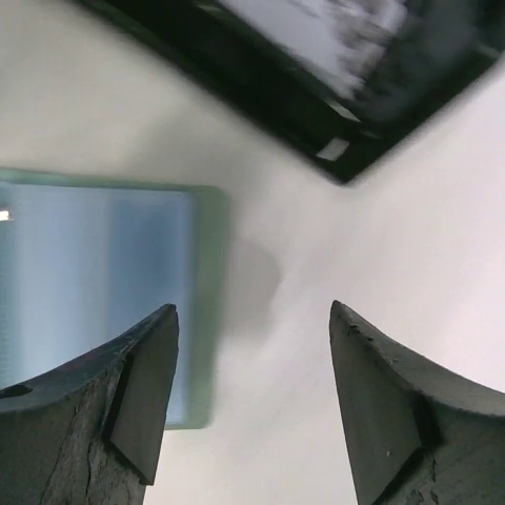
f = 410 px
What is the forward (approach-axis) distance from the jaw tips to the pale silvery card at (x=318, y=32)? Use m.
0.090
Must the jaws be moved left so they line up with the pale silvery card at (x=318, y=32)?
No
